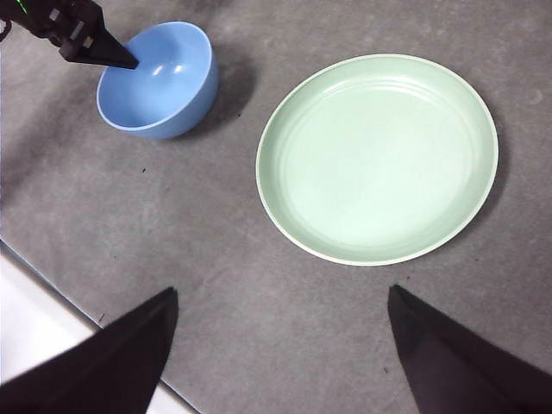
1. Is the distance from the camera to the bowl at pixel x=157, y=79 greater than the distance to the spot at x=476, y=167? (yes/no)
Yes
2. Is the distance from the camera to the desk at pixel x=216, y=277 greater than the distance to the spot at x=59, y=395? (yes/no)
Yes
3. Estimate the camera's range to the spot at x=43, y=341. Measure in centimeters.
~38.5 centimeters
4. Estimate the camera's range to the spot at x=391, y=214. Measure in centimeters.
~33.0 centimeters
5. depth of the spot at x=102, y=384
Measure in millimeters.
~81 millimeters
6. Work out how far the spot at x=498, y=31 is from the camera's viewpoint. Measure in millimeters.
~369 millimeters
